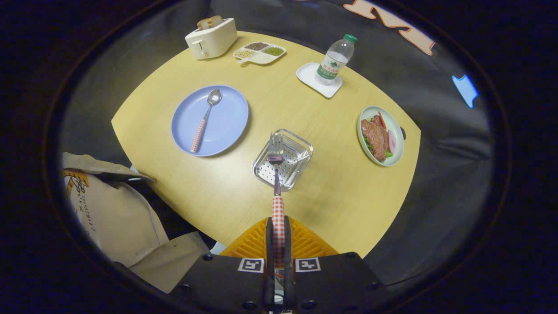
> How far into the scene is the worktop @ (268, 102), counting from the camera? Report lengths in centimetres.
About 37.4 centimetres
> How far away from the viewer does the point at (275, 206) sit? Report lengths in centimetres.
About 14.5 centimetres
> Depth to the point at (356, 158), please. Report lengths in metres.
About 0.369 metres
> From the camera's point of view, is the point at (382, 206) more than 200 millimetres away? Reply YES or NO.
YES
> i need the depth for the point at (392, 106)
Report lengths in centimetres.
About 41.3 centimetres
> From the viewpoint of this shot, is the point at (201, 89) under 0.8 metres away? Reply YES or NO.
YES
